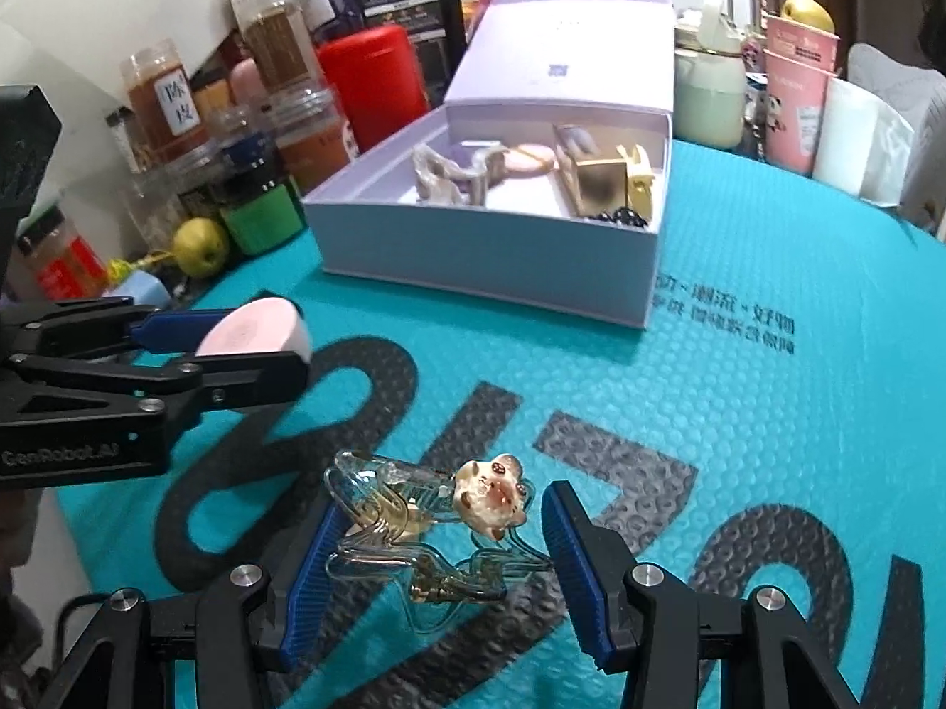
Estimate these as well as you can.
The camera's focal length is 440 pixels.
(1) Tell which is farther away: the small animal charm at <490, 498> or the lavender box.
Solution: the lavender box
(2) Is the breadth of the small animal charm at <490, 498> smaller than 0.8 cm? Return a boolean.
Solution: false
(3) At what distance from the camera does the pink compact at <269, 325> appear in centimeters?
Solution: 15.8 cm
